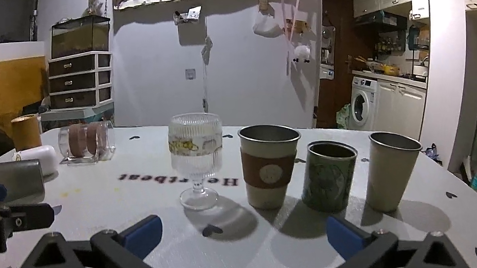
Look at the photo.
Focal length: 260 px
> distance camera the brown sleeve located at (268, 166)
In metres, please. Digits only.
0.320
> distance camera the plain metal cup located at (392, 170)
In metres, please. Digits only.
0.308
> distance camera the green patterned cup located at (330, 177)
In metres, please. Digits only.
0.327
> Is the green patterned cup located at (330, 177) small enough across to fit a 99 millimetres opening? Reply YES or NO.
YES
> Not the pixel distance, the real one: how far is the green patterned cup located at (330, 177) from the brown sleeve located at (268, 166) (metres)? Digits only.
0.086
